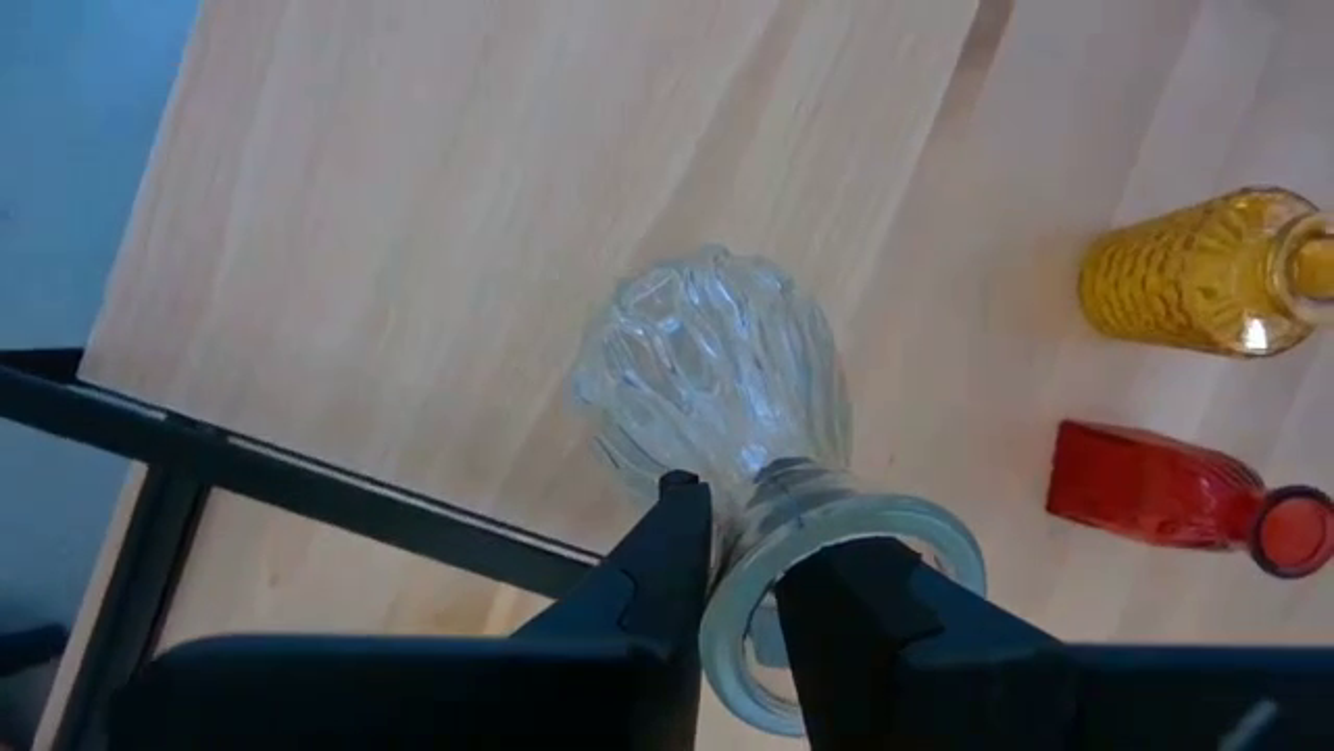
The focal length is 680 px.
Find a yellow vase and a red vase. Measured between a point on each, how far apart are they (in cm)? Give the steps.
Yellow vase: at (1205, 280), depth ≈ 27.9 cm
Red vase: at (1155, 489), depth ≈ 30.1 cm
Gap across the image ≈ 9.1 cm
Depth gap = 30.1 - 27.9 = 2.2 cm
Distance = sqrt(gap across the image^2 + depth gap^2) = sqrt(9.1^2 + 2.2^2) = 9.4 cm
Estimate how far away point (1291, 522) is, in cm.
25.7
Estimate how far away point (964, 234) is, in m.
0.346
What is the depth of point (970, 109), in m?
0.341
